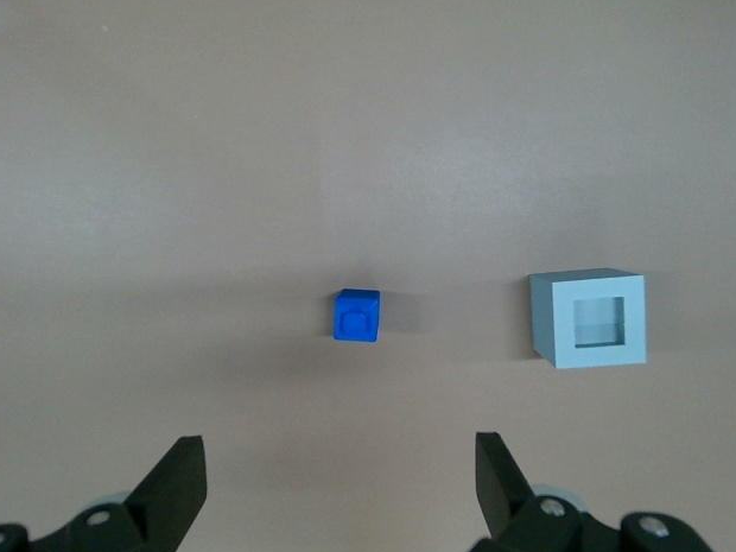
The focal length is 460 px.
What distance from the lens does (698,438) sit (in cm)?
54.3

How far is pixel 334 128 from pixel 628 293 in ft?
1.185

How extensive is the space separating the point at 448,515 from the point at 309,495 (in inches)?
7.01

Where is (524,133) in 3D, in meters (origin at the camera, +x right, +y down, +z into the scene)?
(0.177, -0.161, 0.513)

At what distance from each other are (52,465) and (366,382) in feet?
1.415

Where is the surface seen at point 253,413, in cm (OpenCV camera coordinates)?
(-14.3, 17.3, 57.5)

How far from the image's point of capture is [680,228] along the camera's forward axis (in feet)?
1.689

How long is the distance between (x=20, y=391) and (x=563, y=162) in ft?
2.396

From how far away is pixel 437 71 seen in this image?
511 millimetres

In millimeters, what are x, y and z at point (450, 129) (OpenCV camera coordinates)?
(94, -166, 518)

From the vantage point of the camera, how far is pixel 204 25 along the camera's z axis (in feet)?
1.708

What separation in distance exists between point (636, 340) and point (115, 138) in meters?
0.623

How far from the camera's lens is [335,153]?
0.529 metres

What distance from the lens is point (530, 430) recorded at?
0.555m

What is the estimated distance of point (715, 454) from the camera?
1.785ft

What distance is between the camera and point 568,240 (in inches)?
20.65

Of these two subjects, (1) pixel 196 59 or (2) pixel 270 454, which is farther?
(2) pixel 270 454

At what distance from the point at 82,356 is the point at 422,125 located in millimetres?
509

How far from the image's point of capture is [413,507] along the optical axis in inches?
22.70

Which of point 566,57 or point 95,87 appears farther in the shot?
point 95,87
